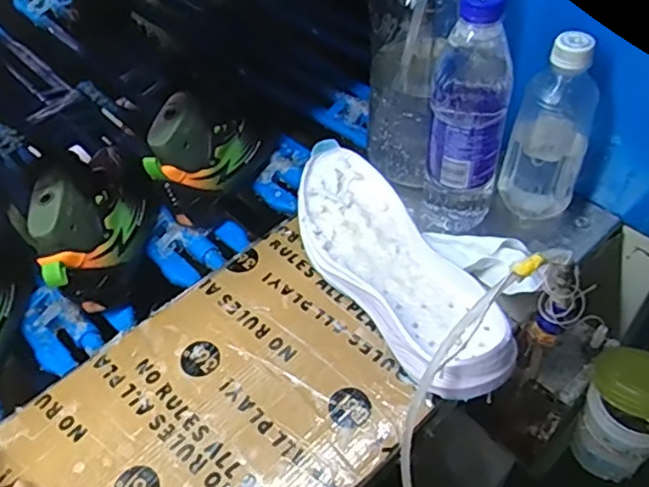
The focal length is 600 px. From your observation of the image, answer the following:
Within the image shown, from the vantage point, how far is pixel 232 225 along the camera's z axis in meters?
0.668

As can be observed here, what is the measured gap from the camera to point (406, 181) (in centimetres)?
62.5

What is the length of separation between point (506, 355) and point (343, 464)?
0.477 feet

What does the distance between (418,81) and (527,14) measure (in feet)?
0.362

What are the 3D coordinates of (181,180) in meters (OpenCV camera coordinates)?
(-0.143, -0.064, 0.603)

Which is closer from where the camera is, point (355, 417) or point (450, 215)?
point (355, 417)

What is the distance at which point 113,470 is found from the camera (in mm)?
456

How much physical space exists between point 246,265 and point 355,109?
31.0 cm

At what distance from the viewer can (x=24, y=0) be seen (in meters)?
1.082

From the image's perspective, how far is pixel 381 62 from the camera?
59.3cm

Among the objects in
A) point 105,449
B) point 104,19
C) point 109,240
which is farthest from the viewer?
point 104,19

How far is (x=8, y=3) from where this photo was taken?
1109mm

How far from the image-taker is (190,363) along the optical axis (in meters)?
0.510

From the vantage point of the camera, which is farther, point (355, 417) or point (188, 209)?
point (188, 209)

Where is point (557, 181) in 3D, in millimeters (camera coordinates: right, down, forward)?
(223, -59, 571)

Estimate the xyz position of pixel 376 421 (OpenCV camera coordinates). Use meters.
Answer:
(0.040, 0.138, 0.466)

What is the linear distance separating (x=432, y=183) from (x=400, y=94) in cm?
9.5

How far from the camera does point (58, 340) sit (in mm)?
595

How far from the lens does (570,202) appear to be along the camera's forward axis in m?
0.592

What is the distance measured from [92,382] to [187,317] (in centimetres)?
9.5

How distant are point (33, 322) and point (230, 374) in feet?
0.776

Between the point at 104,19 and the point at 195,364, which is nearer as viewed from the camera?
the point at 195,364

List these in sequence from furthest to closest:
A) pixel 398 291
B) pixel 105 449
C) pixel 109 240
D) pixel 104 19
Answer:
pixel 104 19
pixel 109 240
pixel 398 291
pixel 105 449
